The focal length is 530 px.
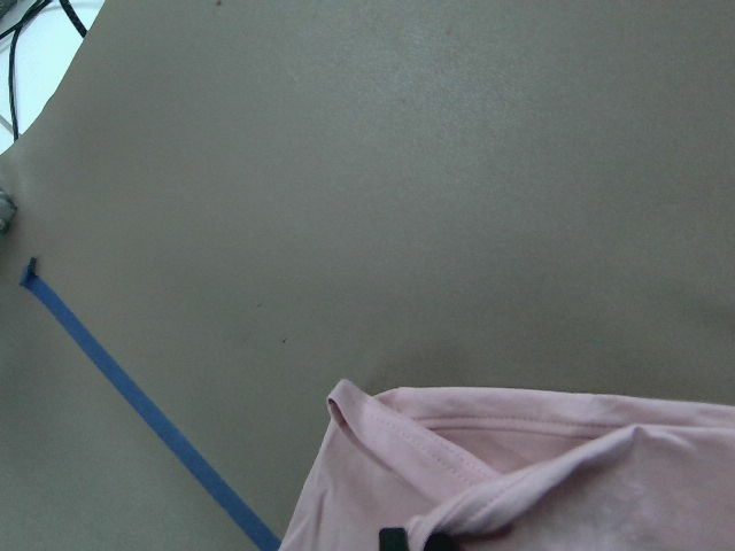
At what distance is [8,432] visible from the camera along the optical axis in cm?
29.1

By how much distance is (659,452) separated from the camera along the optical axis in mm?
172

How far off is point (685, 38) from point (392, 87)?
0.110 m

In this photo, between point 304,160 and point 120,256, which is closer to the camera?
point 304,160

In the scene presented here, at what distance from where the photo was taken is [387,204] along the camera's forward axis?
222mm

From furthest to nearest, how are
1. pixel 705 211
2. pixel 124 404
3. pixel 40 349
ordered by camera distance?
pixel 40 349 > pixel 124 404 > pixel 705 211

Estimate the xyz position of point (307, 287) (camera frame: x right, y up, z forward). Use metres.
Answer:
(-0.027, -0.006, 0.231)

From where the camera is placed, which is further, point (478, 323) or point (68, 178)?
point (68, 178)

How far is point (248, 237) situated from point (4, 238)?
171mm

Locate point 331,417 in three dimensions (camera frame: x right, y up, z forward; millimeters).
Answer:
(-15, -59, 217)

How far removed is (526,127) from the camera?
0.204m

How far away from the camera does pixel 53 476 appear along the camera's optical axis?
0.275m

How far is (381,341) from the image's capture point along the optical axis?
0.709 feet

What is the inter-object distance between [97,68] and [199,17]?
0.235 ft

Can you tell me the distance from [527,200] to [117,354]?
0.689ft

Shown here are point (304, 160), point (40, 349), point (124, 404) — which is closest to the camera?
point (304, 160)

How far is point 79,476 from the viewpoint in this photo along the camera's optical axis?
26.8 centimetres

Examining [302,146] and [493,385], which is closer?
[493,385]

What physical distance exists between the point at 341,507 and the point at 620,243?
145 mm

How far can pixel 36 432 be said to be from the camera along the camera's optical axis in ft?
0.929

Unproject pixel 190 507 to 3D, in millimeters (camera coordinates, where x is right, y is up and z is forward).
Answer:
(-81, -106, 241)

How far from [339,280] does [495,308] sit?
0.218 feet

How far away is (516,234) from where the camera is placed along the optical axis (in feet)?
0.657
